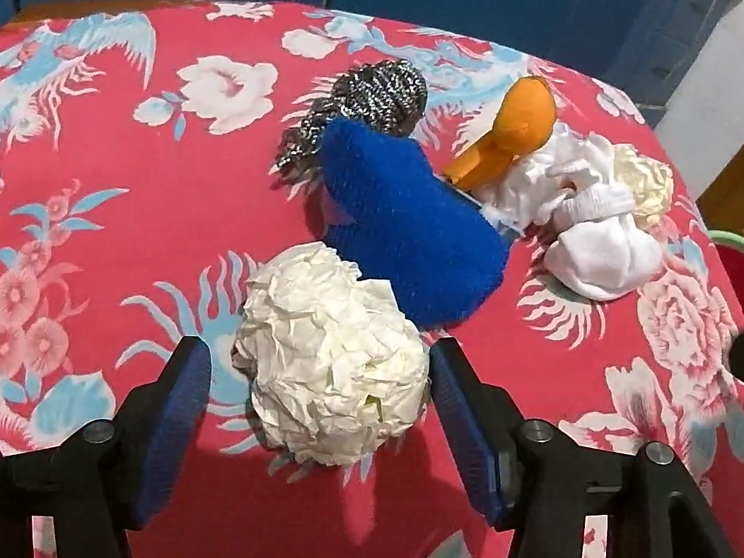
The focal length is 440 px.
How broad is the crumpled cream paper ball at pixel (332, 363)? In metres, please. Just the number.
0.048
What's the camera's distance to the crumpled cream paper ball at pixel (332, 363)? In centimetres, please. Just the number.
10.2
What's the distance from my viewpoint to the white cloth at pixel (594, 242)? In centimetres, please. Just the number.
16.2
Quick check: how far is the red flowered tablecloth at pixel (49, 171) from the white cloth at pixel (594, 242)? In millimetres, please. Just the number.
251
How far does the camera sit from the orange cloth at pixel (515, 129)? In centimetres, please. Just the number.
15.9
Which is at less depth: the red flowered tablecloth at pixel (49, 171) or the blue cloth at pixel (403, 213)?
blue cloth
